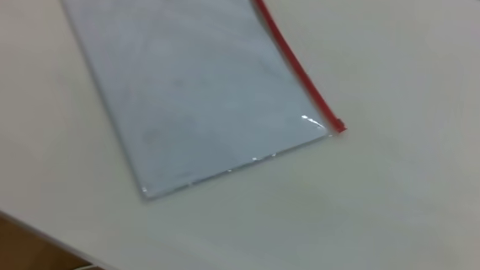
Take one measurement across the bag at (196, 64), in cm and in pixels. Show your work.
Actual size ≈ 23.3 cm
Opposite edges: (104, 103), (278, 30)
Size in pixels = √((278 - 104)² + (103 - 30)²) = 189 px
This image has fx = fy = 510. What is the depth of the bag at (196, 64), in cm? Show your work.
Distance from the camera = focal length · actual size / size in pixels = 510 · 23.3 / 189 = 62.9 cm
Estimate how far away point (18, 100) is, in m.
0.557
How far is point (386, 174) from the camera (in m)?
0.557
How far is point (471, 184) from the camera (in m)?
0.562
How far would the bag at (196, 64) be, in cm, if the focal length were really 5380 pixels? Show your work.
Distance from the camera = focal length · actual size / size in pixels = 5380 · 23.3 / 189 = 663.2 cm
